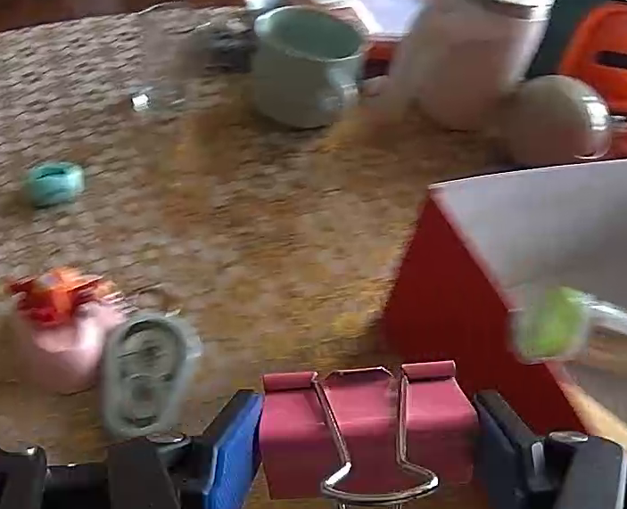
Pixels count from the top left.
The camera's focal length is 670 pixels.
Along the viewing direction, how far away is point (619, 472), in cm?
Somewhere near 8.6 cm.

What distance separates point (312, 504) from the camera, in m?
0.326 m or so.

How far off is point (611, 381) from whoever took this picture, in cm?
Approximately 40.2 cm.

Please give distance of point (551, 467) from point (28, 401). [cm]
About 30.9 cm, straight-line.

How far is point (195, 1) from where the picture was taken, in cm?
Maybe 165.0 cm.

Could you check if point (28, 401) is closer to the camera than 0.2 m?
no

